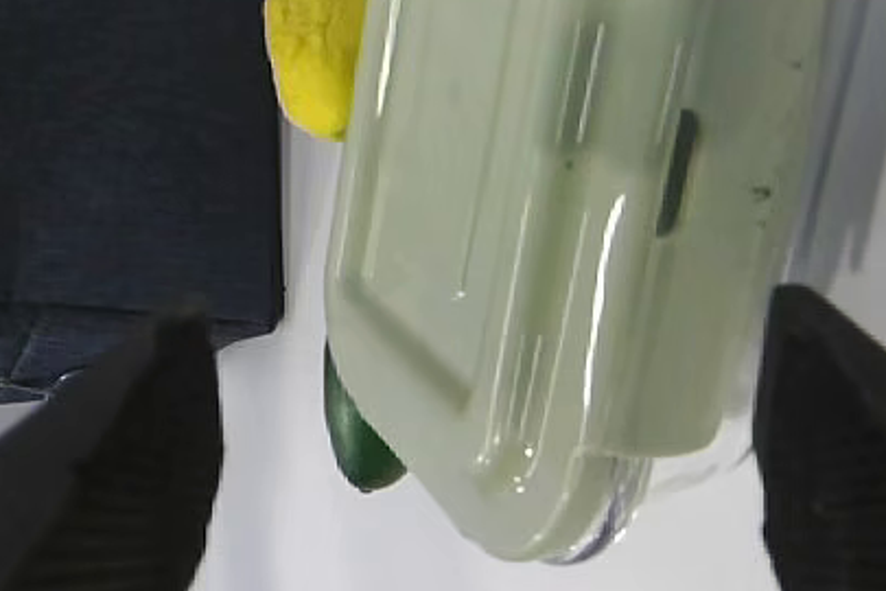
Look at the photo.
Which one's closer to my fingers, the lunch box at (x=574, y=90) or the bag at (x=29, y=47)?

The lunch box.

pointing line of jaws within 3 cm of the lemon
Reply YES or NO.

NO.

Still short of the lemon after the jaws advance 40 cm straight ahead? Reply YES or NO.

NO.

